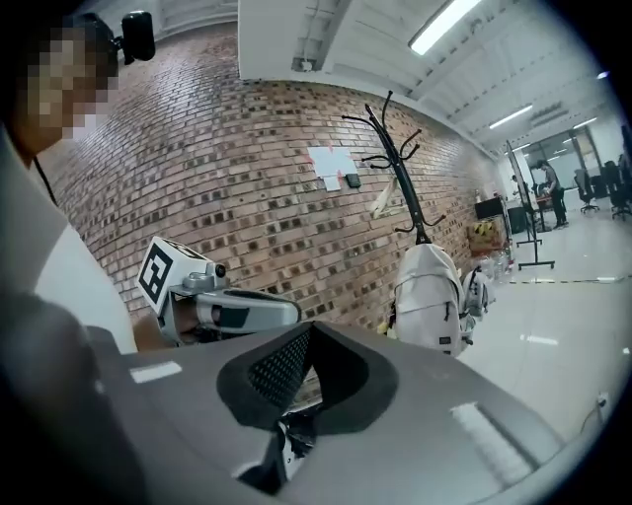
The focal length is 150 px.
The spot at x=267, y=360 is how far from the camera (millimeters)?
Estimated at 60 mm.
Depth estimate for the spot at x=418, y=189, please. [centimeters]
Approximately 108.6 cm.
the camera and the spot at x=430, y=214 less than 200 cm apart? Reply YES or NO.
YES
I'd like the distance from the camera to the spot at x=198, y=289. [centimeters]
It's about 13.8 cm away.
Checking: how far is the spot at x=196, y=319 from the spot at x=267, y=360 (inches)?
Best guess: 5.3 in.
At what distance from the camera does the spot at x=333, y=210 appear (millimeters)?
I'd estimate 836 mm.
